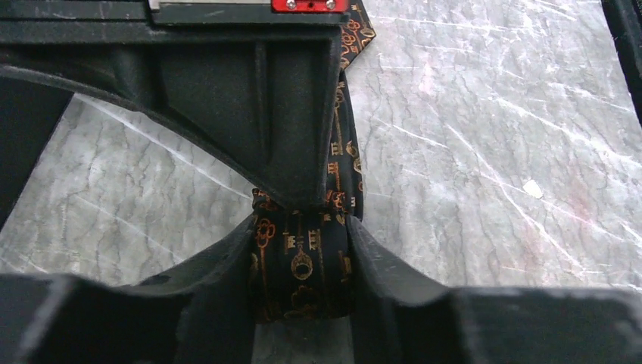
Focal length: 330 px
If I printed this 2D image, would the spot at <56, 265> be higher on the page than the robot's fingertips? No.
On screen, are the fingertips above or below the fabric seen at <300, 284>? Above.
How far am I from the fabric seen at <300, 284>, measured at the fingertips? Roughly 0.04 metres.
